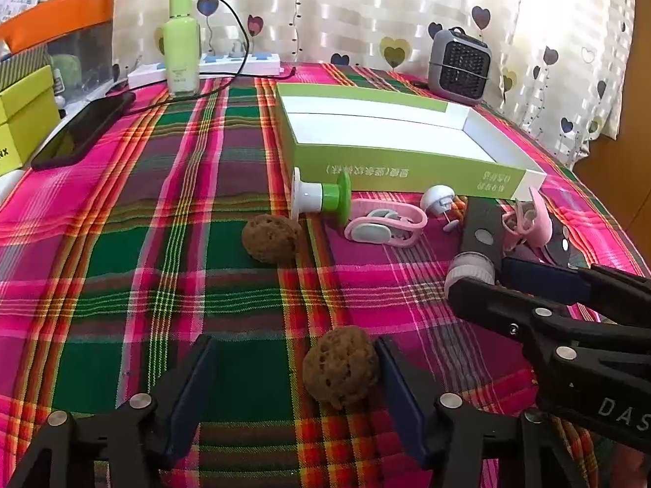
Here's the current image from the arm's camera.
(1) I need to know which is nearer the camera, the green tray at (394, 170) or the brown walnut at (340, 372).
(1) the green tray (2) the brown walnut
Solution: (2)
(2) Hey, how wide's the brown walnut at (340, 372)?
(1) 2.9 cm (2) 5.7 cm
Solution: (1)
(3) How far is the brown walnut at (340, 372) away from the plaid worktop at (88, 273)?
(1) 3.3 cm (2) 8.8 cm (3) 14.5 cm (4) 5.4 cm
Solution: (3)
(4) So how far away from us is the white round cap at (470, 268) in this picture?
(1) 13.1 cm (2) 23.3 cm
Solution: (1)
